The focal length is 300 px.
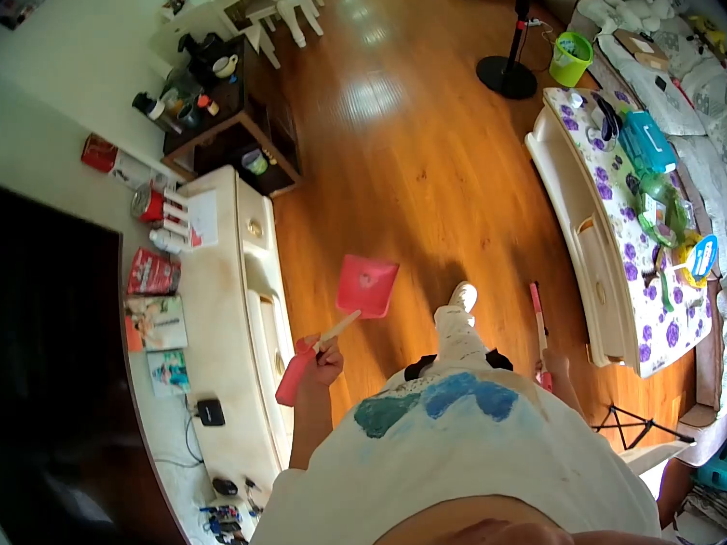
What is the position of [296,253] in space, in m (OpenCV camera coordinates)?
(-0.333, -0.093, 1.449)

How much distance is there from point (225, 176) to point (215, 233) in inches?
9.59

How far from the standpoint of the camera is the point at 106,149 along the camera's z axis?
715 millimetres

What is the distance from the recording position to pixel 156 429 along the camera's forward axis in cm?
73.1

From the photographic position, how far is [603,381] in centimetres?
106.6

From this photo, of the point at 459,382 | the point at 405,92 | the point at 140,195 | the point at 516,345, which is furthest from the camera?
the point at 405,92

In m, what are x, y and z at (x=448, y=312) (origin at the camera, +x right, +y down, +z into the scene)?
(0.329, 0.154, 1.113)

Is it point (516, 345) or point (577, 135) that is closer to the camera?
point (577, 135)

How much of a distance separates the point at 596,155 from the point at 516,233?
57.0 centimetres

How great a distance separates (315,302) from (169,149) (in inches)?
37.68

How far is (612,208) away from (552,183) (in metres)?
0.444

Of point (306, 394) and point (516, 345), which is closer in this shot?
point (306, 394)

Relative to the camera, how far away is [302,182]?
5.017 feet

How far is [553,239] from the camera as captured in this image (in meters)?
1.239

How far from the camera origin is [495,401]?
0.259 meters

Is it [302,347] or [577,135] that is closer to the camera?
[302,347]

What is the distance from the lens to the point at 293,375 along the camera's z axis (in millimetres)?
399

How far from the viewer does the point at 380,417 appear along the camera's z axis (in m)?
0.286

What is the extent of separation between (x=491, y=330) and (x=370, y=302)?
22.53 inches

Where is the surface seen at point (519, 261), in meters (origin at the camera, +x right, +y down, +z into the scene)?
(0.739, -0.056, 1.270)

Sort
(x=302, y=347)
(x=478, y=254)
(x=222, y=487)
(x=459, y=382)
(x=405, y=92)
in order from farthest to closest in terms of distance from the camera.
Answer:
(x=405, y=92) > (x=478, y=254) > (x=222, y=487) > (x=302, y=347) > (x=459, y=382)

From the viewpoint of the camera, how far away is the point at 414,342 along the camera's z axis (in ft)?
4.089

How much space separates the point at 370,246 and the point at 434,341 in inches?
20.60
